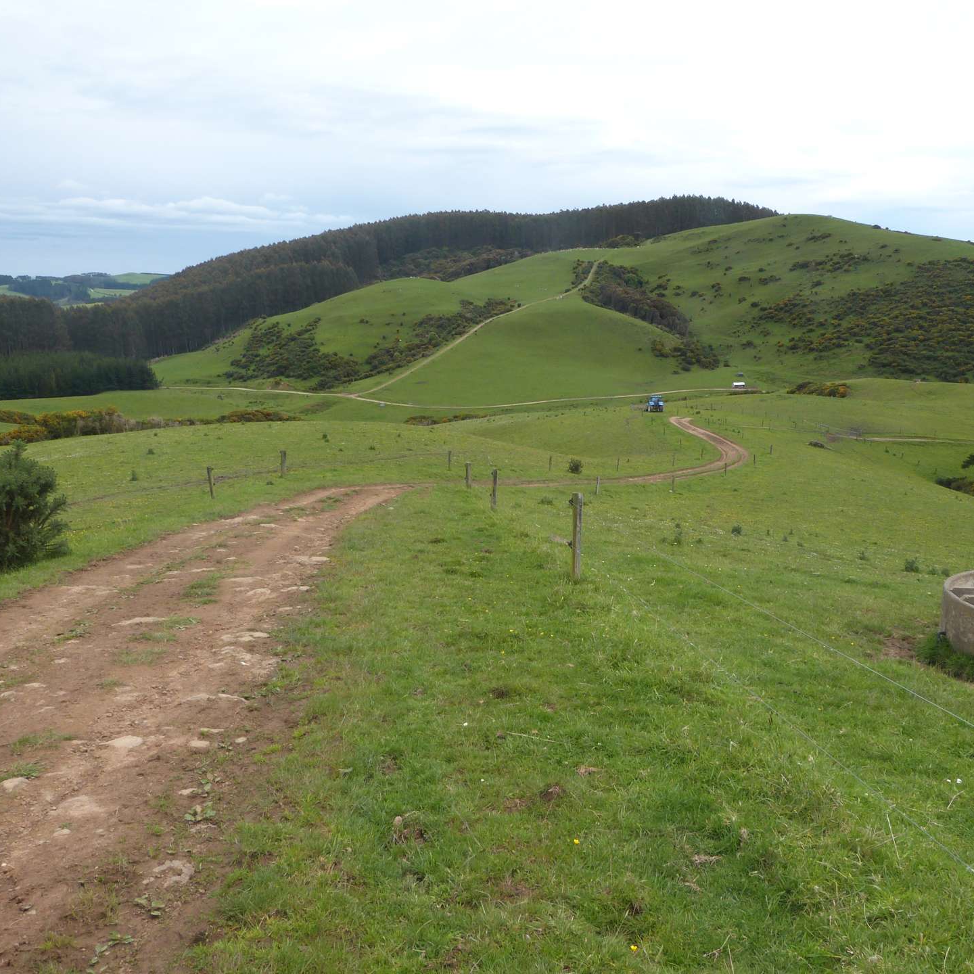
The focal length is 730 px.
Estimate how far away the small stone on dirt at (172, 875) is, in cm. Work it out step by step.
Opposite edges: (143, 880), (194, 867)
Actual size ~ 41.0 cm
Size in pixels = sqrt((194 - 143)**2 + (880 - 867)**2) = 53 px
Depth = focal length * actual size / size in pixels = 730 * 41.0 / 53 = 564.7 cm
